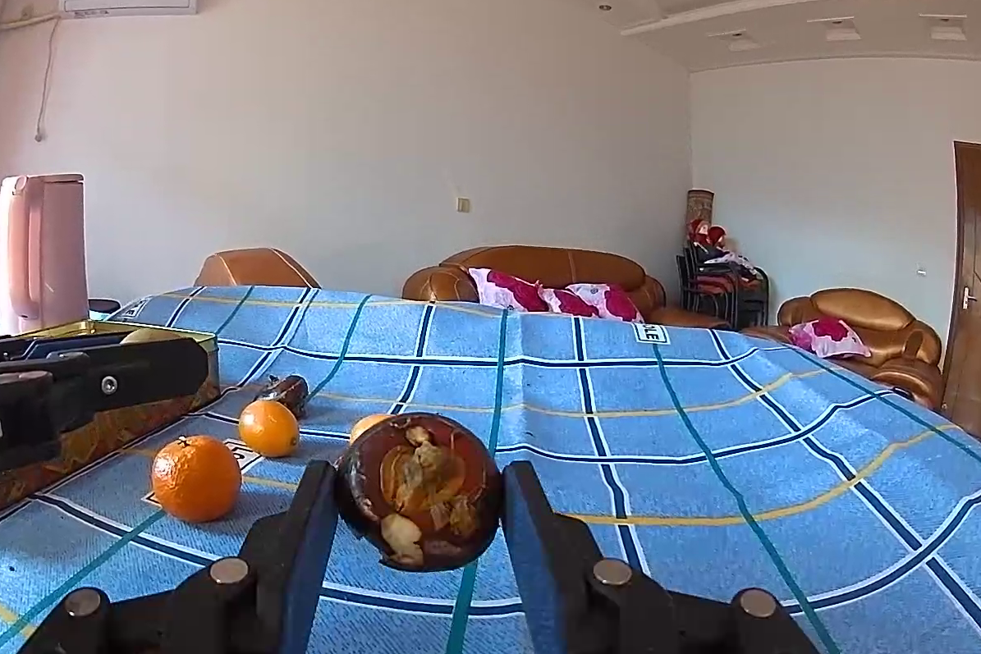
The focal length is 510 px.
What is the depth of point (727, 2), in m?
2.546
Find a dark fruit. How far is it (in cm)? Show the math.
Location: (420, 484)
Opposite edges: (337, 491), (501, 491)
Span in the image = 501 - 337 = 164 px
True span ≈ 3.7 cm
Depth = focal length × true span / span in the image = 510 × 3.7 / 164 = 11.5 cm
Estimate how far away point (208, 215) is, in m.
2.442
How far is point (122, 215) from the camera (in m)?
2.233
